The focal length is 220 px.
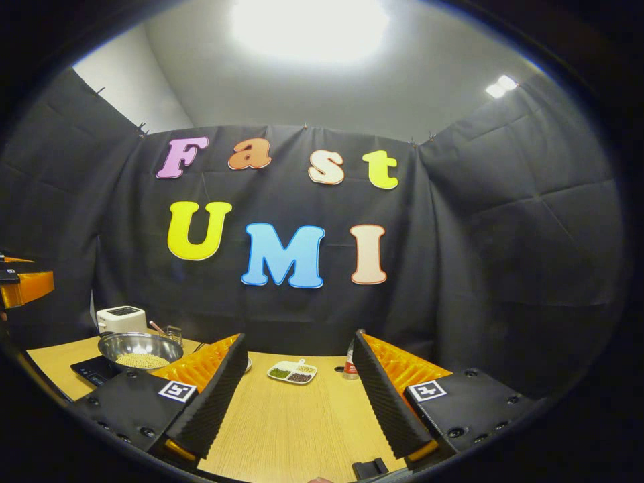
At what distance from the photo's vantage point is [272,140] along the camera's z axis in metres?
1.090

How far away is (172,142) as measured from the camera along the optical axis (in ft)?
3.245

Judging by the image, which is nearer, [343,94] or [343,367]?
[343,367]

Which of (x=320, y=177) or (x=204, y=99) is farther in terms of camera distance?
(x=204, y=99)

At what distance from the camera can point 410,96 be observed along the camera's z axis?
1.488 meters

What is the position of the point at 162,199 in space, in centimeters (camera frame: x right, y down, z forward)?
(-83.4, -26.0, 89.2)

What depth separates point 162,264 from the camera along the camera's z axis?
0.828 metres

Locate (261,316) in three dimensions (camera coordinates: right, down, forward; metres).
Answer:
(-0.253, 0.369, 0.851)

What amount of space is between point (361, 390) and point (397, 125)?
2407 millimetres

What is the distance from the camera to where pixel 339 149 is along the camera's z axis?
112.1 centimetres

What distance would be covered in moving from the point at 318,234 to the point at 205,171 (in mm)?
719

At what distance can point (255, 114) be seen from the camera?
1998mm

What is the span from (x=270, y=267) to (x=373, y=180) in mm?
720

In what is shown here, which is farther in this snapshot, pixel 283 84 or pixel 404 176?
pixel 283 84

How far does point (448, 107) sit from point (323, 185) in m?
1.782

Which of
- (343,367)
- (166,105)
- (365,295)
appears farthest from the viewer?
(166,105)

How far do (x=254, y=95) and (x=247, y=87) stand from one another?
0.139m

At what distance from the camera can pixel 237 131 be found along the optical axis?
3.532 feet

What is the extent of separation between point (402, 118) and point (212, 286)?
7.640 feet

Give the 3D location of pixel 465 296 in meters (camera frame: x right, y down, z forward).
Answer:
(0.570, 0.237, 0.687)

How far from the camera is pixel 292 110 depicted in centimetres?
192.6

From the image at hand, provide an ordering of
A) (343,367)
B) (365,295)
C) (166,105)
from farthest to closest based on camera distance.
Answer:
(166,105) > (365,295) > (343,367)

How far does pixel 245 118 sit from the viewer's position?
2045mm
